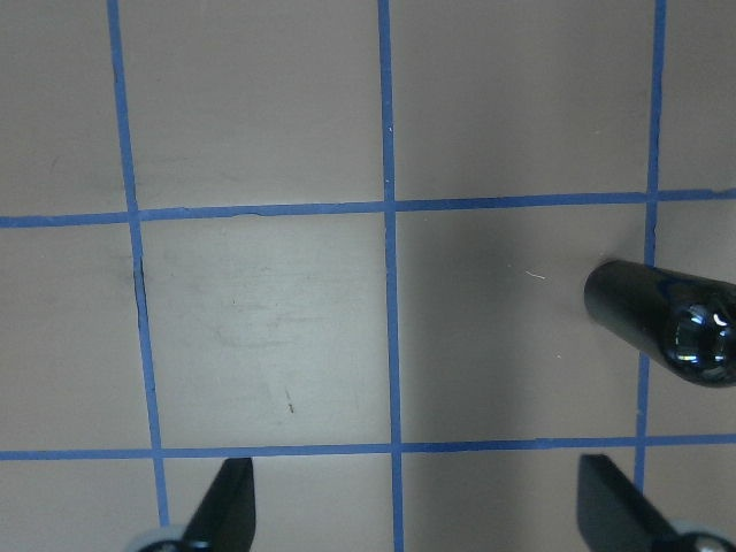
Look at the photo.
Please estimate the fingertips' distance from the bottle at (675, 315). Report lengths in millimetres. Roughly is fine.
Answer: approx. 268 mm
